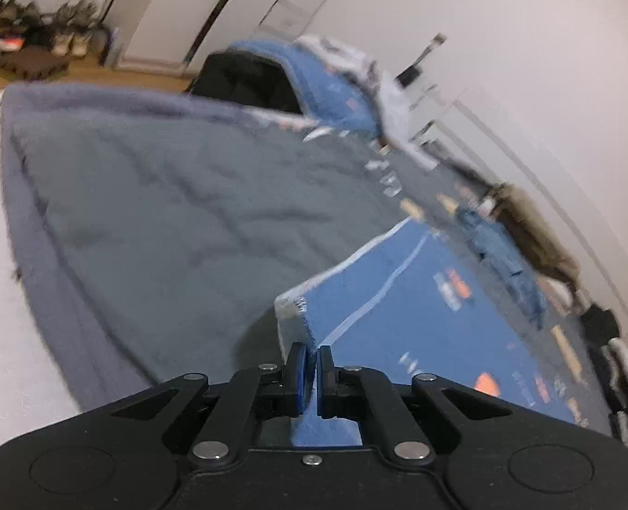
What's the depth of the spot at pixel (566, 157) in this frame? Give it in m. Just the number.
1.417

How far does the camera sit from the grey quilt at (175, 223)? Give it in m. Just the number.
0.218

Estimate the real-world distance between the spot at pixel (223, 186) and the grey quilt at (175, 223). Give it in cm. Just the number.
6.5

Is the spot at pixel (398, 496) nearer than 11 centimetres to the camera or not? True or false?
True

